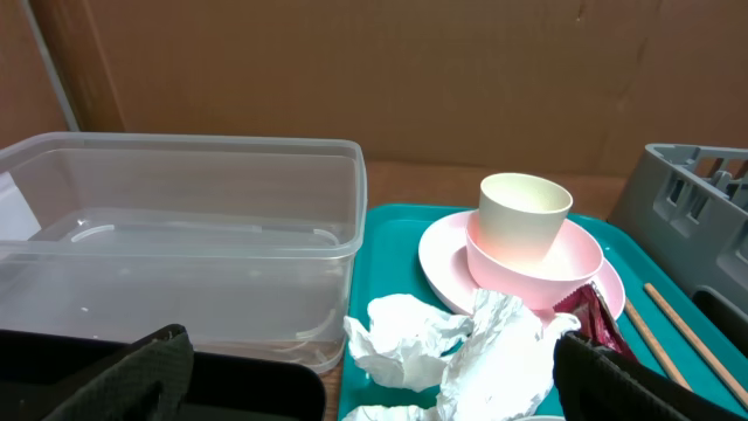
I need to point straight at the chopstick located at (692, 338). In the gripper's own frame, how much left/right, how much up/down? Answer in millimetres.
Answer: right 263 millimetres, then down 159 millimetres
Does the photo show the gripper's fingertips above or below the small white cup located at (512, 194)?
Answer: below
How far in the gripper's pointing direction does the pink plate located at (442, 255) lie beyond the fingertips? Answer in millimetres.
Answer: approximately 258 millimetres
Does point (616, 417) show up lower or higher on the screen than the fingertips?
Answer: lower
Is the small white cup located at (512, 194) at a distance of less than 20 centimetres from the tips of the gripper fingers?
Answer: no
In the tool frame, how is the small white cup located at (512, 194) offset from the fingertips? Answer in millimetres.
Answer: right 128 millimetres, then down 70 millimetres, then forward 257 millimetres
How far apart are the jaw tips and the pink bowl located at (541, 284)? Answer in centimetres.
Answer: approximately 24.4 centimetres
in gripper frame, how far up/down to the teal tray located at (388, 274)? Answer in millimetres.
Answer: down 145 millimetres
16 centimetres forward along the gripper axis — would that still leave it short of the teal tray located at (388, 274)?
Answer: yes
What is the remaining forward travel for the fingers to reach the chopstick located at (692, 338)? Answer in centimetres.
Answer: approximately 16.3 centimetres
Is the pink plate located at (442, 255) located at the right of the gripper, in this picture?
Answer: yes
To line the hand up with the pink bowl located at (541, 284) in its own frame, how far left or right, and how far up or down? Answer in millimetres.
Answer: right 131 millimetres, then down 111 millimetres
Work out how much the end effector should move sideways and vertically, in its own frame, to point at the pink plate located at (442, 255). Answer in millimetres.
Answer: right 68 millimetres, then down 138 millimetres
